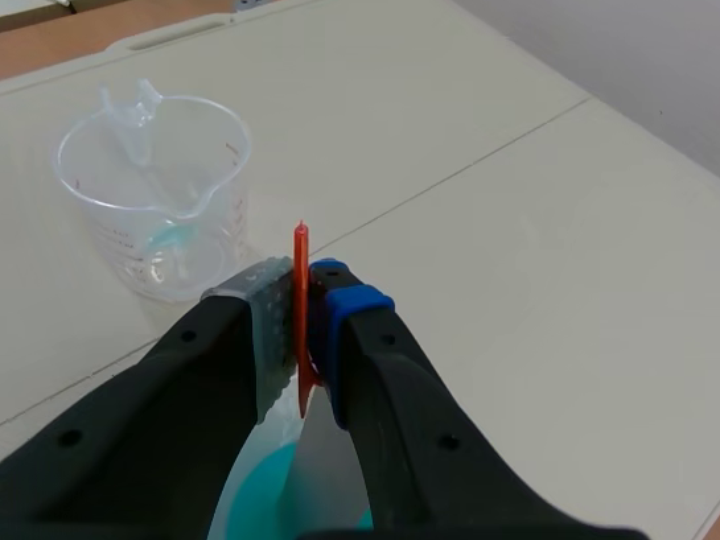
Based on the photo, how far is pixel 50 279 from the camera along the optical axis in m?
0.304

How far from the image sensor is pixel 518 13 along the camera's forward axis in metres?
0.638

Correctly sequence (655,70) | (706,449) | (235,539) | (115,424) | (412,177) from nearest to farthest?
1. (115,424)
2. (235,539)
3. (706,449)
4. (412,177)
5. (655,70)

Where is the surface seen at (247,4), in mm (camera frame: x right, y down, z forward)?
(-197, -467, 898)

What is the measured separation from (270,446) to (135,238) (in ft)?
0.400

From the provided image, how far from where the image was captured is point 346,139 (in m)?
0.402

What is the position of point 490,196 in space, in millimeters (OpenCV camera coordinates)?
(97, -55, 384)

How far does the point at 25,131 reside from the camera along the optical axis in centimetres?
36.7

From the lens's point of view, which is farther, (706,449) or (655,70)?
(655,70)

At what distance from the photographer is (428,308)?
0.323 metres

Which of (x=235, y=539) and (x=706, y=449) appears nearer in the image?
(x=235, y=539)

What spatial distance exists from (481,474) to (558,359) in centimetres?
27.4

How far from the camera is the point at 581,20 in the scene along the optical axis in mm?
582

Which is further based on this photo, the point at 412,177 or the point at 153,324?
the point at 412,177

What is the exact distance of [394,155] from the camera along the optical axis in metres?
0.398

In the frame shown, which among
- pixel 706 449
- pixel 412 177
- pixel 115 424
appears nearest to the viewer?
pixel 115 424

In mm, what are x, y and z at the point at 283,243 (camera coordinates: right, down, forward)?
(-50, -17, 338)

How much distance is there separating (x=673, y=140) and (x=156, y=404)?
64.3cm

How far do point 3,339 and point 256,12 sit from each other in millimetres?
364

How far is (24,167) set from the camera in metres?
0.350

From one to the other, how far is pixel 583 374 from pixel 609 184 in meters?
0.174

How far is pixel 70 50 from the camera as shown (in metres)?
0.769

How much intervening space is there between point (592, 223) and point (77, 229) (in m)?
0.356
